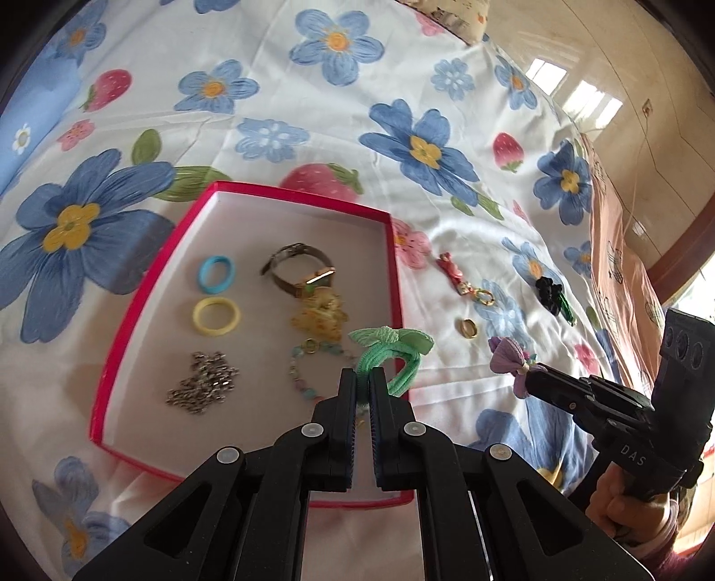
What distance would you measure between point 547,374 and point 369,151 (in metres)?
0.423

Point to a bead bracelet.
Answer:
(308,371)

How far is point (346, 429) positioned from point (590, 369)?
49.8cm

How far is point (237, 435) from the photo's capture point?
159 mm

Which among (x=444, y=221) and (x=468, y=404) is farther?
(x=444, y=221)

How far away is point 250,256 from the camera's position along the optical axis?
0.246 metres

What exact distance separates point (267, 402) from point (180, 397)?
0.065 metres

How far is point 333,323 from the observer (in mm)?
210

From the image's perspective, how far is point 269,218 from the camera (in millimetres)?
279

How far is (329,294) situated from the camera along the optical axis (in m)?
0.216

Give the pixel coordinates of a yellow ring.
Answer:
(216, 316)

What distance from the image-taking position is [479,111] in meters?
0.493

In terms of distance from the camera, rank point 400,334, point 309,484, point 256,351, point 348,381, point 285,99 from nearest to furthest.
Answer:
point 309,484, point 348,381, point 400,334, point 256,351, point 285,99

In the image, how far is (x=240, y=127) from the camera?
12.57 inches

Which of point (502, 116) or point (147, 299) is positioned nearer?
point (147, 299)

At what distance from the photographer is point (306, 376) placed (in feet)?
0.649

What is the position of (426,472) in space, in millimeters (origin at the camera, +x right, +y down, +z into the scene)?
(17, 44, 62)

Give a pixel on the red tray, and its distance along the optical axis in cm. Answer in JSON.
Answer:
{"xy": [134, 313], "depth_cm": 15.8}

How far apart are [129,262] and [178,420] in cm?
15.3

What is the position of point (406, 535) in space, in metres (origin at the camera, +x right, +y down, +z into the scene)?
(0.029, 0.151, 0.134)

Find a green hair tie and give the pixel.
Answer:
(393,353)

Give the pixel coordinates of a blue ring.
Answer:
(216, 274)

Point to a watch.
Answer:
(299,272)
